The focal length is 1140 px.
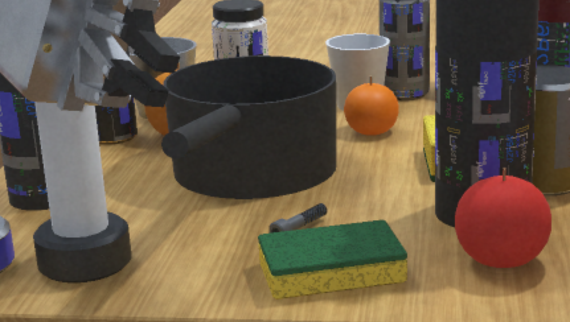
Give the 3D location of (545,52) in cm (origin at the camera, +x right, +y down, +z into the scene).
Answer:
(25.2, -10.6, 109.0)

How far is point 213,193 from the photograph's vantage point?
1100mm

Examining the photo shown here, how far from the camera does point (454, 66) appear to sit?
95.4cm

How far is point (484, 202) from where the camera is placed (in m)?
0.894

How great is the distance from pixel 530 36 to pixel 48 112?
15.64 inches

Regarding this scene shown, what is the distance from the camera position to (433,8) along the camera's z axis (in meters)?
1.801

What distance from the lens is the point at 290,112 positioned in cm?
106.8

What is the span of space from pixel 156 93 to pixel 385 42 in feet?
2.613

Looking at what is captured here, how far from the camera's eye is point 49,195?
36.91 inches

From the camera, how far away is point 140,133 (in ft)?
4.218

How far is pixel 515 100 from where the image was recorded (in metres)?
0.955

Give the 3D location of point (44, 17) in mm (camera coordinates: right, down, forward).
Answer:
(-121, -72, 590)

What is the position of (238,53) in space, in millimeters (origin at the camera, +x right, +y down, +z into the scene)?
(-50, -117, 1252)

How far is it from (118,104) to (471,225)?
39.3cm

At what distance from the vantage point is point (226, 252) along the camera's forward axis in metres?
0.980

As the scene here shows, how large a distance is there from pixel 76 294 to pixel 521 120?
0.397m
